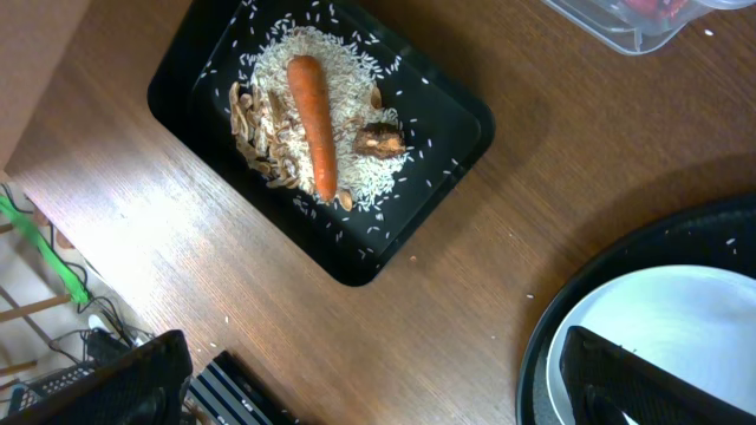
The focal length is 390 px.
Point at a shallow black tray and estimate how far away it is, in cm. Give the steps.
Position in the image: (201, 66)
Opposite edges: (238, 191), (383, 27)
Size in pixels = √((383 − 238)² + (191 − 27)²) = 219 px
Actual size ≈ 19.4 cm
Depth = focal length × actual size ÷ size in pixels = 390 × 19.4 ÷ 219 = 34.5 cm
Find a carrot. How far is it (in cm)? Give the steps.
Position in the image: (305, 74)
Opposite edges: (300, 56), (335, 193)
Size in pixels = √((335 − 300)² + (193 − 56)²) = 141 px
Actual size ≈ 11.9 cm
Depth = focal length × actual size ÷ size in pixels = 390 × 11.9 ÷ 141 = 32.9 cm
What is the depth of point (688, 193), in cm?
29.2
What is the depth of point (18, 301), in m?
1.719
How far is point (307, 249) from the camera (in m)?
0.346
